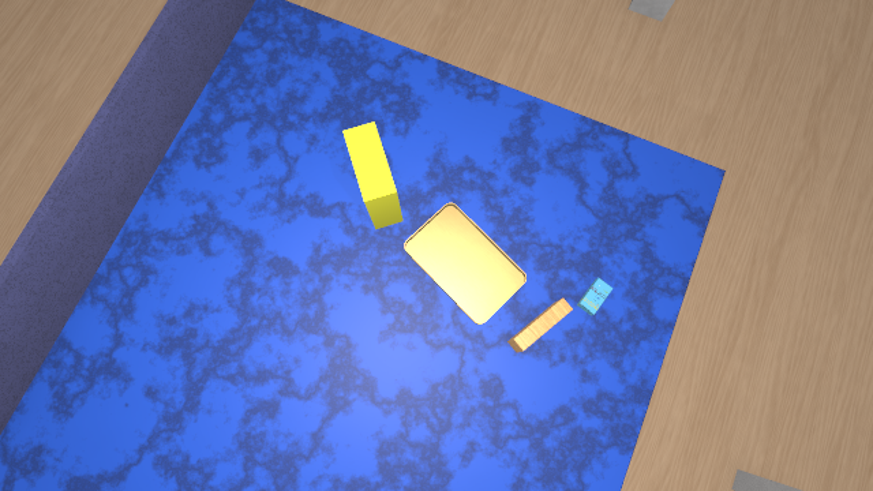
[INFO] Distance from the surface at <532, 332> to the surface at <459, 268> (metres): 0.205
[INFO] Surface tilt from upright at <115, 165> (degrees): 0
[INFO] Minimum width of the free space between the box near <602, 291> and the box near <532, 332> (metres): 0.035
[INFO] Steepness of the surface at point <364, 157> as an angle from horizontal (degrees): 0
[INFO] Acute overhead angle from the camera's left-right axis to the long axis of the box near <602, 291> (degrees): 52
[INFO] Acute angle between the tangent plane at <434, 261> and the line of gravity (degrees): 90
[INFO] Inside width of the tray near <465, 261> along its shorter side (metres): 0.137
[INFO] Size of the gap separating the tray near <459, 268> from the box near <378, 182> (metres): 0.038
